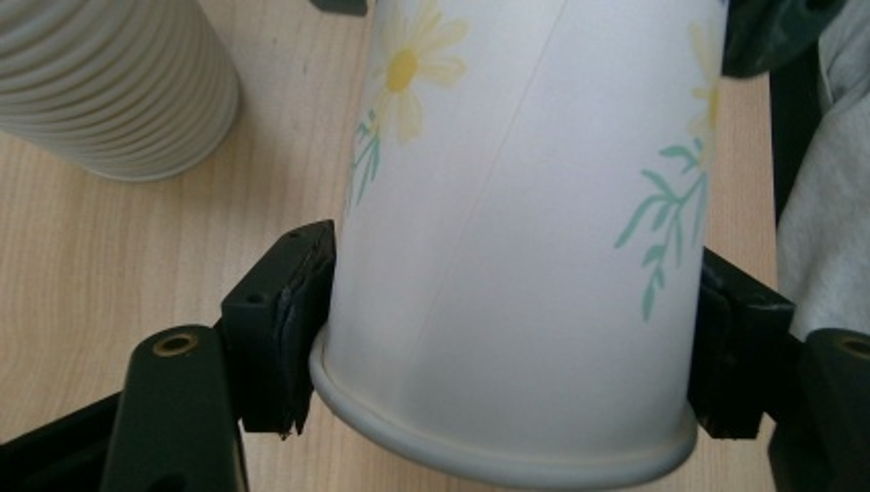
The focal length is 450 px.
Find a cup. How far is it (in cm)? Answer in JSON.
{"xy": [513, 255], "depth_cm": 5.9}
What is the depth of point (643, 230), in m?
0.060
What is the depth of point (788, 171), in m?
0.213
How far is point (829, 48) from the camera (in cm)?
22.1
